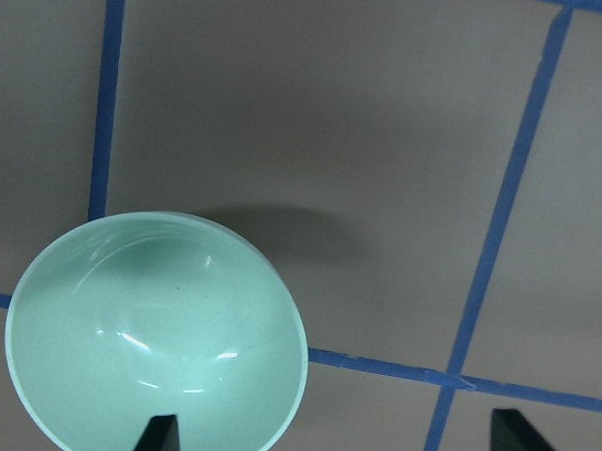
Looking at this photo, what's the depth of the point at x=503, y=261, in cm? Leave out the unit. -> 30.6
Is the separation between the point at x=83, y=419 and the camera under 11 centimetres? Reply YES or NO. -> NO.
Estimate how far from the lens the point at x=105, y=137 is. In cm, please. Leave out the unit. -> 28.7
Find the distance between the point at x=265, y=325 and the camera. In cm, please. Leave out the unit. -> 29.2
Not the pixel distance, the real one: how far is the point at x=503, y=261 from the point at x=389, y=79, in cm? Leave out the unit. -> 12.6
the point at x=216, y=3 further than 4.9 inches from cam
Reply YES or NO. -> YES.
